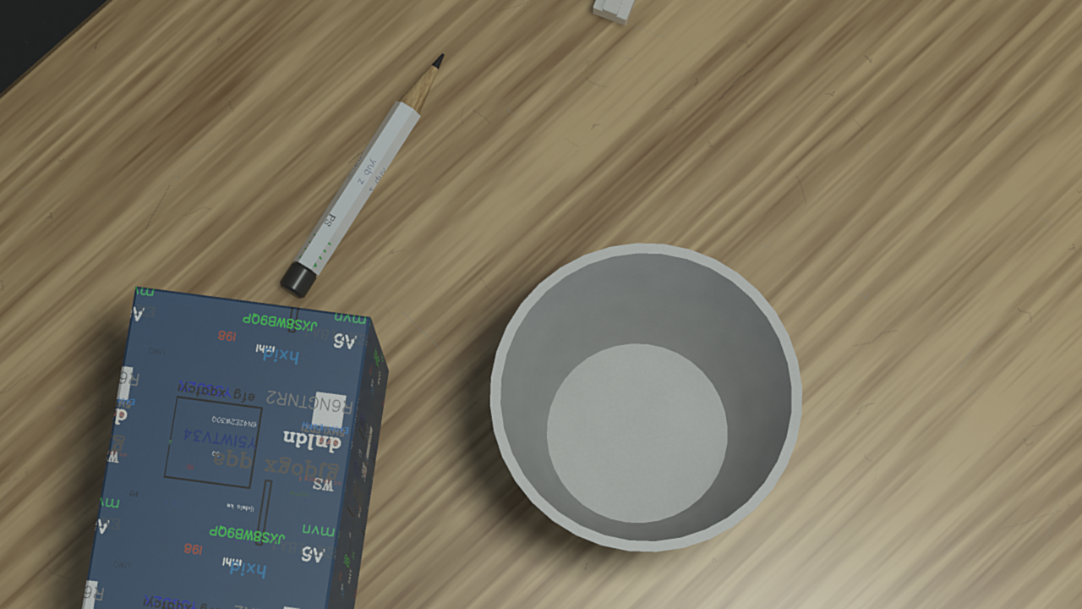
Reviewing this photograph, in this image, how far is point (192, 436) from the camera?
751 mm

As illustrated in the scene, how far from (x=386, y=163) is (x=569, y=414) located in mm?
101

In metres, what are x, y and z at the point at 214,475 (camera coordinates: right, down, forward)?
(-0.092, 0.048, 0.749)

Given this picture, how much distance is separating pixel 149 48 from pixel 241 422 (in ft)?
0.56

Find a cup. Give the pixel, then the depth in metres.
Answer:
(646, 397), 0.844 metres

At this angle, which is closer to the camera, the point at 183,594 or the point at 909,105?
the point at 183,594

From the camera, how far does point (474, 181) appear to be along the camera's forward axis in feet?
2.83

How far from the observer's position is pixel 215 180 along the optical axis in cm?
86.1

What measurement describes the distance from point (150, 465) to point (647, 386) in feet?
0.57

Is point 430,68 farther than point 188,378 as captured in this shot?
Yes

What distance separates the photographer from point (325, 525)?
746mm

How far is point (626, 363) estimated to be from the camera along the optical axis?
84.6 cm

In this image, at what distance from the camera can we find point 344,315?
29.83 inches

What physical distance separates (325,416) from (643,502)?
0.427ft

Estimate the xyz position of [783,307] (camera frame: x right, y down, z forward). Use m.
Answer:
(0.078, 0.001, 0.853)

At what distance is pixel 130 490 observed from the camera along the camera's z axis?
29.45 inches

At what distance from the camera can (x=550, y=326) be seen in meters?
0.80
